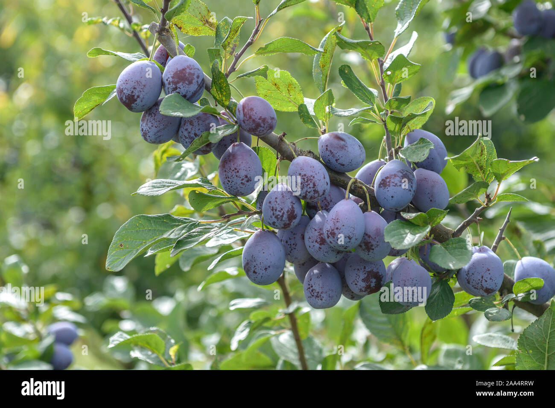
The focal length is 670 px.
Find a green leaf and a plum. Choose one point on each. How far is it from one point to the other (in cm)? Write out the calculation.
Green leaf: pixel (144, 237), depth ~ 45.5 cm
Plum: pixel (263, 257), depth ~ 45.1 cm
Difference in the image plane ~ 8.2 cm
Depth difference = 45.5 - 45.1 = 0.4 cm
Distance = sqrt(difference in the image plane**2 + depth difference**2) = sqrt(8.2**2 + 0.4**2) = 8.2 cm
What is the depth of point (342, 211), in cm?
42.5
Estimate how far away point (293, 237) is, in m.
0.464
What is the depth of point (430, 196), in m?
0.457
